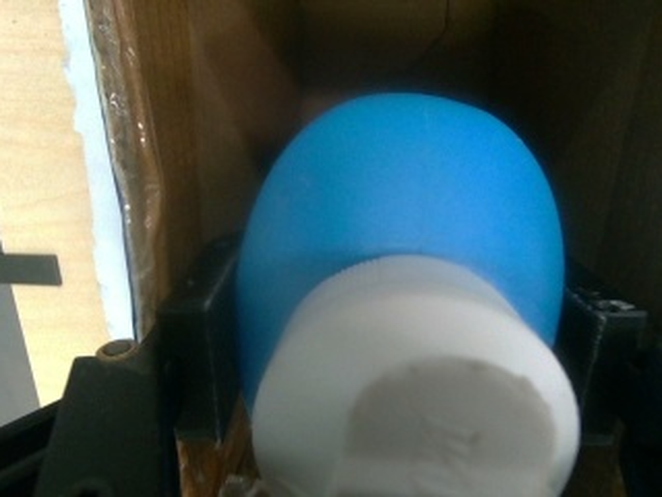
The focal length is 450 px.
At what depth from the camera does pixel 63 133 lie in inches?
9.94

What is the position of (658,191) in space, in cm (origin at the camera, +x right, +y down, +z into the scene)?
(6.1, -1.1, 8.3)

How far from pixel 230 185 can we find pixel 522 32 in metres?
0.130

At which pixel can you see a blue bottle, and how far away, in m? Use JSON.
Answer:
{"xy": [398, 226], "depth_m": 0.072}

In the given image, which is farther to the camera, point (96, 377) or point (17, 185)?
point (17, 185)

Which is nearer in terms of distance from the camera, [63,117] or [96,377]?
[96,377]

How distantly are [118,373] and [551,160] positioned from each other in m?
0.114

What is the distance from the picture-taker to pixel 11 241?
278 millimetres

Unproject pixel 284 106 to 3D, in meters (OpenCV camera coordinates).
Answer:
(-0.019, -0.058, 0.183)

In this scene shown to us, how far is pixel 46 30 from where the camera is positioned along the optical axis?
23.6cm

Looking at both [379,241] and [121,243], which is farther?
[121,243]

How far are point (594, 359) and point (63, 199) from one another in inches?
11.16

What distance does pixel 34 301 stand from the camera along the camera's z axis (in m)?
0.290

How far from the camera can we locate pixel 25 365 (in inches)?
39.66

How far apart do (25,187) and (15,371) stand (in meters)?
0.981

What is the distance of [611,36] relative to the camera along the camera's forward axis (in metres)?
0.103

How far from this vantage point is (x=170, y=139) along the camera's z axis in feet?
0.281

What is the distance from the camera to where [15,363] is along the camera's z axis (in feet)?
3.312
